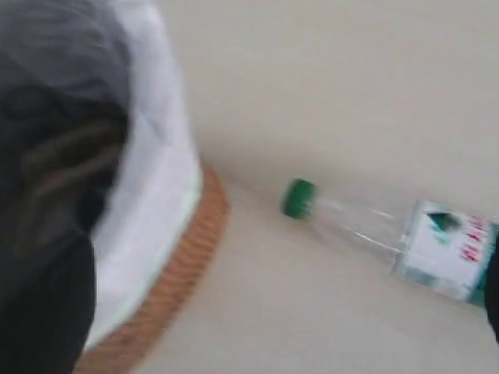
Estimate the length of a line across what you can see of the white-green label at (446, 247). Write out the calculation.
True span ≈ 6.1 cm
Opposite edges: (434, 289), (458, 212)
Span in the image = √((458 − 434)² + (289 − 212)²) = 81 px
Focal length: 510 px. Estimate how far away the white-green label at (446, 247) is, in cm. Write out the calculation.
Distance = focal length × true span / span in the image = 510 × 6.1 / 81 = 38.4 cm
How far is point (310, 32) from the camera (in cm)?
51.8
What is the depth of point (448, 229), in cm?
37.1
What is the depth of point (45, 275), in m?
0.090
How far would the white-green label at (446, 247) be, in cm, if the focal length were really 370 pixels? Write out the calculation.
Distance = focal length × true span / span in the image = 370 × 6.1 / 81 = 27.9 cm
